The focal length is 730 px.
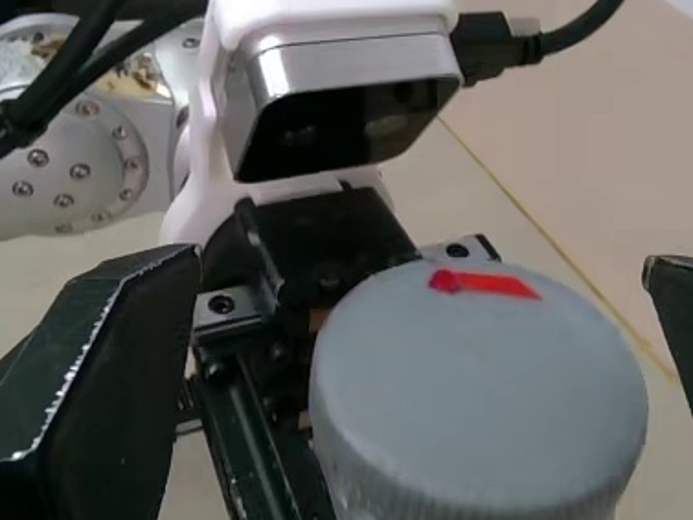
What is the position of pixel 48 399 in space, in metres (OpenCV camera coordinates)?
(-0.025, 0.012, 0.063)

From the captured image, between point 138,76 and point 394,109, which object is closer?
point 394,109

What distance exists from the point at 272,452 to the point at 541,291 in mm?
65

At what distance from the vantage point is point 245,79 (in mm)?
130

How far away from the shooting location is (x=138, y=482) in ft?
0.255

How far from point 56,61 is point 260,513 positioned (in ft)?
0.319

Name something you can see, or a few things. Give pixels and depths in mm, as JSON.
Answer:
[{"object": "ribbed grey lid", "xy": [480, 403], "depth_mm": 98}]

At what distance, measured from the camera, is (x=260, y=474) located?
0.147m

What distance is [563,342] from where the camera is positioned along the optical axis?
0.354 feet

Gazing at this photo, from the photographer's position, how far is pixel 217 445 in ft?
0.506

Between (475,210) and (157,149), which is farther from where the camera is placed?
(475,210)

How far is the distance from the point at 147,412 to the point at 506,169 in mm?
444

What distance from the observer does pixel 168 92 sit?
219mm

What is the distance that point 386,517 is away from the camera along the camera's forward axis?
91mm

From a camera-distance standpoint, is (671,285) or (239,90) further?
(239,90)

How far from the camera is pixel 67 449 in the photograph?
0.204ft

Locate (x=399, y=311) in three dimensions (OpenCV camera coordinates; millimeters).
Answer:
(8, 8, 112)
